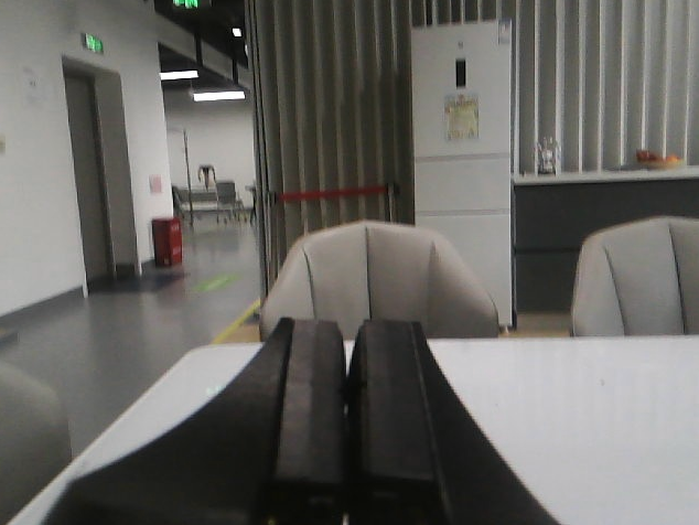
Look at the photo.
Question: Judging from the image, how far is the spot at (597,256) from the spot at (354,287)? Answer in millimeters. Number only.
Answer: 507

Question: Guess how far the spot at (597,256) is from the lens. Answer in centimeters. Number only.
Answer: 107.9

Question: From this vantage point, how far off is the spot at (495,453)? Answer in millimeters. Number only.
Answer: 78

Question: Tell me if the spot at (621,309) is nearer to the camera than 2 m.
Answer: Yes

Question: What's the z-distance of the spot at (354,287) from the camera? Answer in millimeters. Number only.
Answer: 1227

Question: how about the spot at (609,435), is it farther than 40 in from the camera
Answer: No

